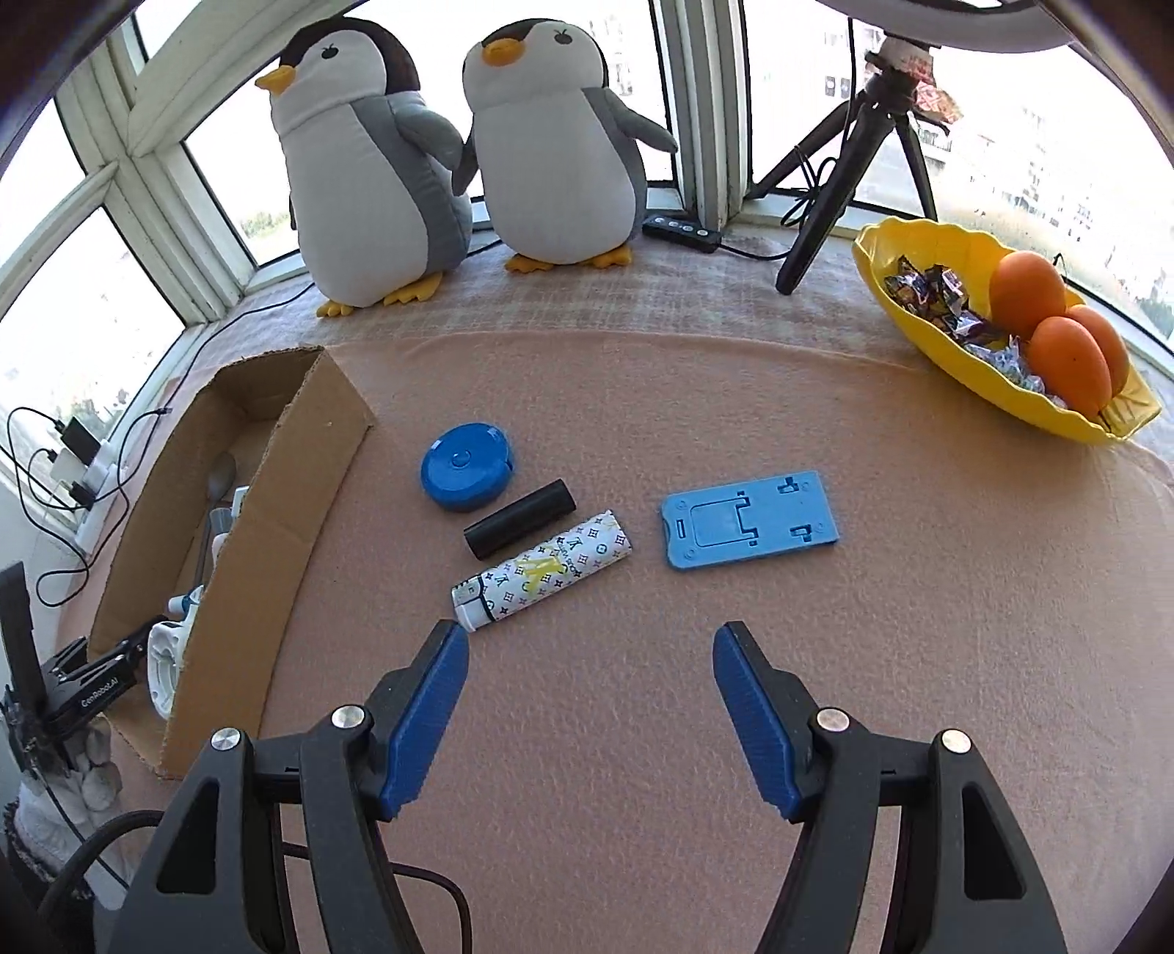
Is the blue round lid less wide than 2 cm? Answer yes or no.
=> No
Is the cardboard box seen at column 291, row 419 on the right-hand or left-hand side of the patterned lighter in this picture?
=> Left
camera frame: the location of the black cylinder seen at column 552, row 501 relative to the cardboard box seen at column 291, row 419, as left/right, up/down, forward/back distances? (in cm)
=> 14.1 cm right, 4.4 cm down and 0.5 cm forward
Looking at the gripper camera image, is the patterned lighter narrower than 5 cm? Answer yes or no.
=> Yes
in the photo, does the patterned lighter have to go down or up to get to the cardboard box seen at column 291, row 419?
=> Up
